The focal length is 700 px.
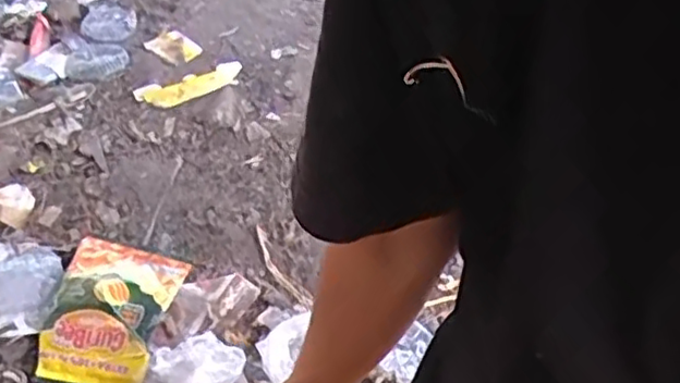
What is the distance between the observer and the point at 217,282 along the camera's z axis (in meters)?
0.873

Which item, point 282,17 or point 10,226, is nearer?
point 10,226

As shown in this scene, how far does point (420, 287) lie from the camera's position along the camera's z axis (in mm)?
517

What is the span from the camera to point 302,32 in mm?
1159

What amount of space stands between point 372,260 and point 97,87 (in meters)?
0.719

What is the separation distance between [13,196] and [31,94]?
0.693 ft

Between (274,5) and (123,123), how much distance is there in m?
0.359

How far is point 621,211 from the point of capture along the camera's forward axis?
0.874ft

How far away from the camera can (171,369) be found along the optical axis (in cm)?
76.2

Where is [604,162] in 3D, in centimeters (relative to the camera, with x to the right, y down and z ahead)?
(9.7, -1.1, 25.9)

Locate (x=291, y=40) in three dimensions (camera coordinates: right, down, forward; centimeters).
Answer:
(-7.9, -24.6, 114.6)

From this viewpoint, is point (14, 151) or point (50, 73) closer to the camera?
point (14, 151)

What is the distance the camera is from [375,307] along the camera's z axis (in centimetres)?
51.2

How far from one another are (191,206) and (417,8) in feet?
2.313

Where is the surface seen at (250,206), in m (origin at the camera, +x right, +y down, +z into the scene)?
(-0.120, 0.020, 0.940)

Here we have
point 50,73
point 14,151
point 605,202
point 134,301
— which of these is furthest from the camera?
point 50,73

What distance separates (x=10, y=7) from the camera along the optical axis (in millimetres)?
1230

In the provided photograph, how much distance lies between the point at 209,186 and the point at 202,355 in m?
0.259

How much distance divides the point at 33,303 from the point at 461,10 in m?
0.735

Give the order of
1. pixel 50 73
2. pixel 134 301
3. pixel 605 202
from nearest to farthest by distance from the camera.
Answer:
1. pixel 605 202
2. pixel 134 301
3. pixel 50 73

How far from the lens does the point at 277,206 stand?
938 millimetres

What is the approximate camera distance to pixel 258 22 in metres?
1.182
